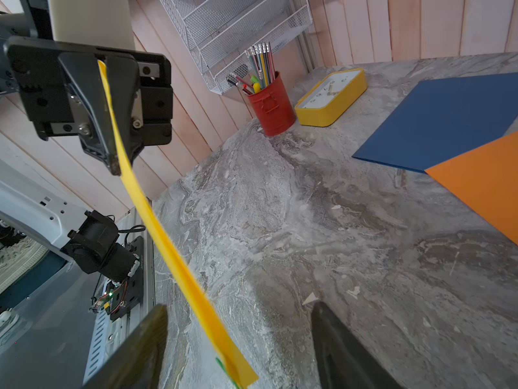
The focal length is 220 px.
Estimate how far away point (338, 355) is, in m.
0.071
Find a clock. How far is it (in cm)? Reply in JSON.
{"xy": [319, 108], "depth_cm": 46.2}
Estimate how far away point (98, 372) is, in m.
0.062
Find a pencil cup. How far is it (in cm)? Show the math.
Pixel: (269, 101)
Edge pixels: (264, 88), (285, 130)
Size in pixels = √((285 − 264)² + (130 − 88)²) = 47 px
Actual size ≈ 10.9 cm
Distance = focal length × actual size / size in pixels = 220 × 10.9 / 47 = 51.0 cm
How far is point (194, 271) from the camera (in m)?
0.392
